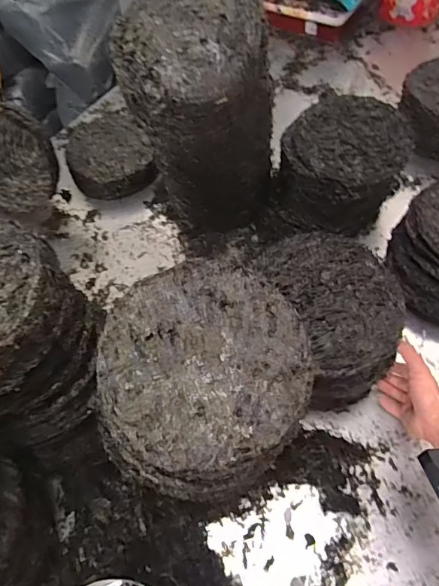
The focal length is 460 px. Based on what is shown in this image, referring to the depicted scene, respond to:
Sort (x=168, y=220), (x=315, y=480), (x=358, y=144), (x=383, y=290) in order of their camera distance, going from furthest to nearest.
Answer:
(x=168, y=220) → (x=358, y=144) → (x=315, y=480) → (x=383, y=290)

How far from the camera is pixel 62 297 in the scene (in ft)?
1.691

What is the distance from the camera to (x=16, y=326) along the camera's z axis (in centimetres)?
43.2

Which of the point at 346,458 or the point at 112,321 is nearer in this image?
the point at 112,321

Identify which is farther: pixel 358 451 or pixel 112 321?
pixel 358 451

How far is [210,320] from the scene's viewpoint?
45.8 cm

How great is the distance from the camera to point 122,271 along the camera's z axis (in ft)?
2.860

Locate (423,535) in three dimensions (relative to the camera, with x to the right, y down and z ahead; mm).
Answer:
(266, 313, 630)

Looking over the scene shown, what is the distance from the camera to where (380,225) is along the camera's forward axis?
86.8 centimetres

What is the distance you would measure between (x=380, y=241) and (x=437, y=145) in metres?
0.233

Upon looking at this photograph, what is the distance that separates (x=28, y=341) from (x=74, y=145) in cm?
63.7

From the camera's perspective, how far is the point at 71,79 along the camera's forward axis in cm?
163.2

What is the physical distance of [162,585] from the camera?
0.590 m

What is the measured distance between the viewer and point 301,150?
2.551 ft

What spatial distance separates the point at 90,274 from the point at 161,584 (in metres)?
0.513

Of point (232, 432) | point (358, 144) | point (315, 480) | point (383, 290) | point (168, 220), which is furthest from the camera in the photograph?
point (168, 220)

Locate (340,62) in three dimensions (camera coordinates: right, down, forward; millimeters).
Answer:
(308, -585, 1113)

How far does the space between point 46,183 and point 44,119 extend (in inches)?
54.51

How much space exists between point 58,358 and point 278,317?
10.32 inches

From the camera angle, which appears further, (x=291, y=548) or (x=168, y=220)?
(x=168, y=220)

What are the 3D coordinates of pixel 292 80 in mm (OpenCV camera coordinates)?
(179, -523, 1086)

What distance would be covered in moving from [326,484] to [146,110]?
0.563 meters

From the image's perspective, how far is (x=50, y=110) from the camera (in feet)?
6.452
